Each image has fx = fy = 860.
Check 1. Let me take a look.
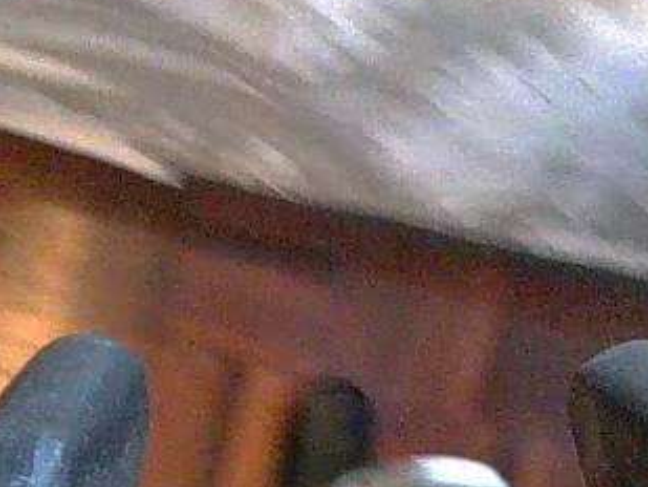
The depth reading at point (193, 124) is 16 inches.
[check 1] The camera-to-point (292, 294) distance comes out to 26 inches.
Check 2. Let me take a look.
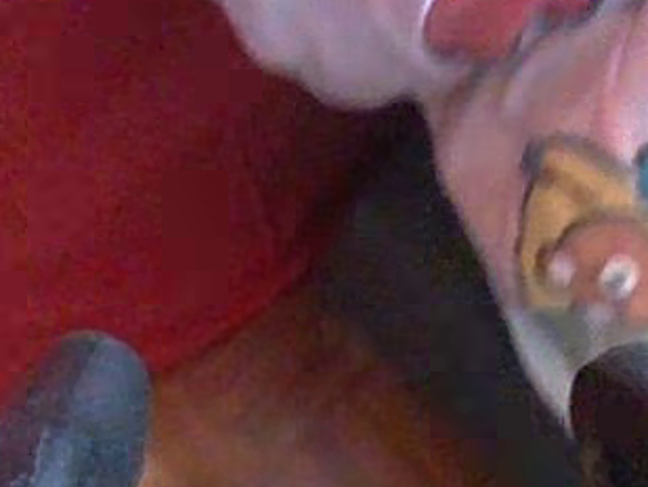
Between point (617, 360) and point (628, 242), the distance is 8 inches.
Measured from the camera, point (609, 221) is 12 inches away.
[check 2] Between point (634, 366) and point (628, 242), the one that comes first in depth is point (634, 366).
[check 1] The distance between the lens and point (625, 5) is 11 inches.
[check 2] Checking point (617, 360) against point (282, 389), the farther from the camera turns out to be point (282, 389).
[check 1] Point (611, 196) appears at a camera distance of 15 inches.
